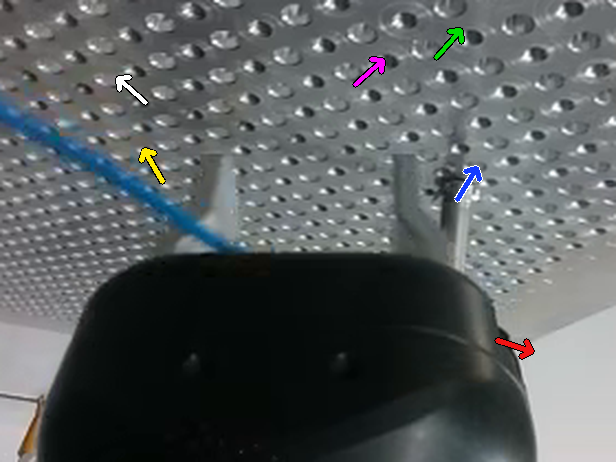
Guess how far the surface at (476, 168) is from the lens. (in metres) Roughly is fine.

Approximately 0.26 meters.

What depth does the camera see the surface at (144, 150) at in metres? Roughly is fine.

Roughly 0.29 meters.

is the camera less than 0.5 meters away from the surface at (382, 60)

Yep.

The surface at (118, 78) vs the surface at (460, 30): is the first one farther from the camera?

Yep.

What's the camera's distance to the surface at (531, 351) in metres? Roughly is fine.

Somewhere near 1.26 meters.

